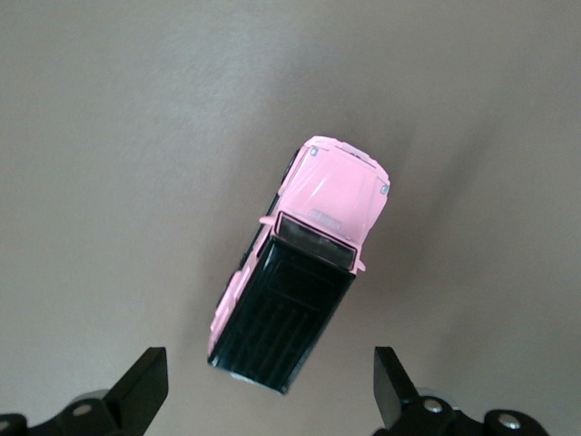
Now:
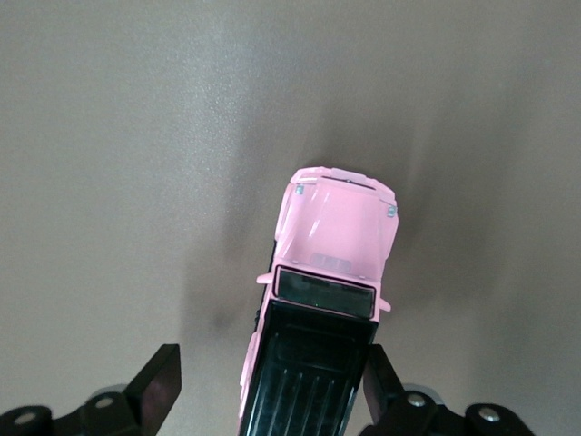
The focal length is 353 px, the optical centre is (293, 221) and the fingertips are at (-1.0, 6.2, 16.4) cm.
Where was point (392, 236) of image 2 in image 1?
[379, 211]
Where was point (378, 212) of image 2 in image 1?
[373, 186]
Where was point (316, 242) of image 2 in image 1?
[317, 200]
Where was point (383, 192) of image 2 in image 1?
[381, 172]
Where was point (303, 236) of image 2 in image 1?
[308, 192]
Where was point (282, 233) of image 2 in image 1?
[290, 185]
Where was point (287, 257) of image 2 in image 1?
[290, 206]
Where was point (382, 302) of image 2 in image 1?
[360, 262]
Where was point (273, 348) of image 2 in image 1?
[264, 278]
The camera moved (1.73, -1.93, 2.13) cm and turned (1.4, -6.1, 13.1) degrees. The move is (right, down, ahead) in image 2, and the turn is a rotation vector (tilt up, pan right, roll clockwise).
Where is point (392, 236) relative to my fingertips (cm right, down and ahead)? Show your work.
Same point in image 1: (379, 211)
Lens distortion: small
With the camera's turn undone = (379, 211) rotated by (-1.4, 6.1, -13.1) degrees = (416, 195)
Parallax in y = 195 - 236 = -41 px
Pixels from centre = 195 - 221 = -26 px
Depth = (focal length * move down - pixels from centre * move ahead) / parallax = (353 * (-1.93) - (-26) * 2.13) / (-41) = (-681.29 - (-55.38)) / (-41) = -625.91 / (-41) = 15.3 cm
Right of the camera = (x - centre x) * depth / focal length = (392 - 293) * 15.3 / 353 = 4.3 cm
Down from the camera = (y - centre y) * depth / focal length = (236 - 221) * 15.3 / 353 = 0.7 cm
Offset = (right, down, depth) - fingertips = (4.3, 0.7, 15.3) - (-1.0, 6.2, 16.4) = (5.3, -5.5, -1.1) cm
Between the fingers? no
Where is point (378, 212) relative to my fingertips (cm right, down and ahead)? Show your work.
Same point in image 1: (373, 186)
Lens distortion: small
With the camera's turn undone = (373, 186) rotated by (-1.4, 6.1, -13.1) degrees = (404, 172)
Parallax in y = 172 - 212 = -40 px
Pixels from centre = 172 - 221 = -49 px
Depth = (focal length * move down - pixels from centre * move ahead) / parallax = (353 * (-1.93) - (-49) * 2.13) / (-40) = (-681.29 - (-104.37)) / (-40) = -576.92 / (-40) = 14.4 cm
Right of the camera = (x - centre x) * depth / focal length = (378 - 293) * 14.4 / 353 = 3.5 cm
Down from the camera = (y - centre y) * depth / focal length = (212 - 221) * 14.4 / 353 = -0.4 cm
Offset = (right, down, depth) - fingertips = (3.5, -0.4, 14.4) - (-1.0, 6.2, 16.4) = (4.5, -6.6, -2.0) cm
Between the fingers? no
